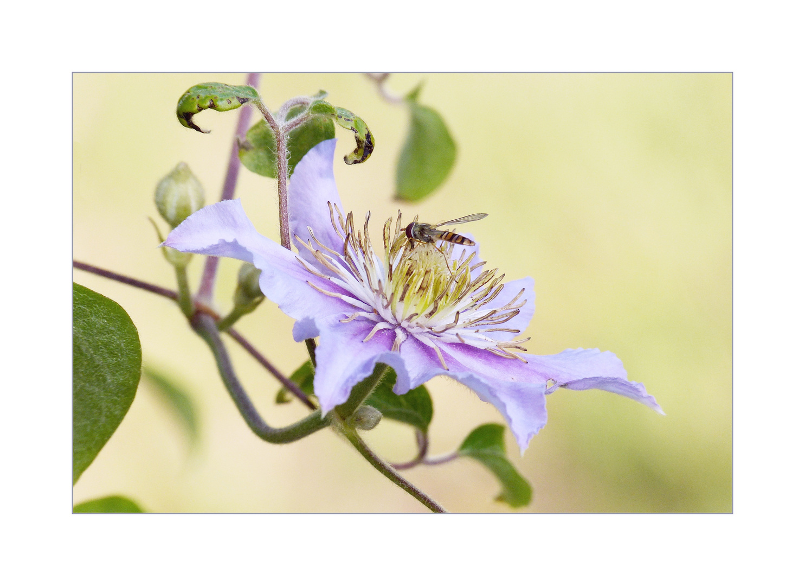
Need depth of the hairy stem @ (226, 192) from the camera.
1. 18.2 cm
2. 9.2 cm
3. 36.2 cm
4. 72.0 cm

1

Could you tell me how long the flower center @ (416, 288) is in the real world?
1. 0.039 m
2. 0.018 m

1

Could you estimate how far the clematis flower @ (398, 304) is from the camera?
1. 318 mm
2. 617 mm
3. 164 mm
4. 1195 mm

3

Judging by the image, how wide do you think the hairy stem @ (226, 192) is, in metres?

0.002 m

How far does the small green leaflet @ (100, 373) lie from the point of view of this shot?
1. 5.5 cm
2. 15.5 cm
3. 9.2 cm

2

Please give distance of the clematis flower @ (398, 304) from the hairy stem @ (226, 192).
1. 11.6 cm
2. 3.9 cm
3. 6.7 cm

2

